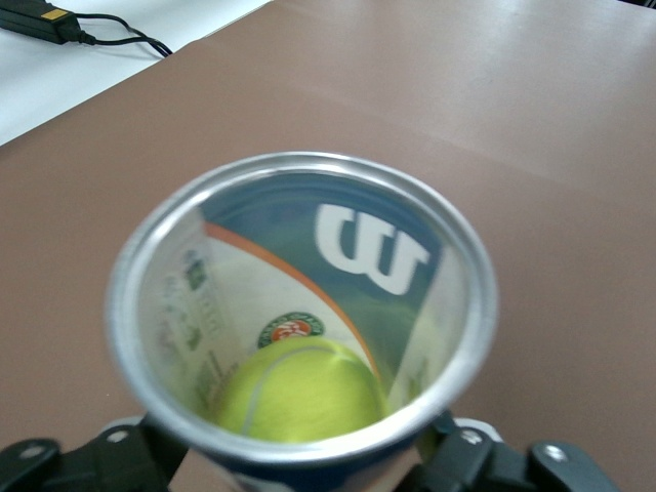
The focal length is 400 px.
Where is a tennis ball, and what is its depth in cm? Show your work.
Location: (303, 388)
Endpoints: (222, 397), (377, 381)
Size in pixels = √((377 - 222)² + (397 - 381)²) = 156 px
Real size ≈ 6.9 cm
Distance from the camera = focal length × real size / size in pixels = 400 × 6.9 / 156 = 17.7 cm
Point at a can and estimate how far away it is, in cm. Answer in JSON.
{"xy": [281, 245], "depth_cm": 16.2}
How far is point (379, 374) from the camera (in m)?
0.18
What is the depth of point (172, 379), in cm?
12.8
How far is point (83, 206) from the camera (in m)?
0.36
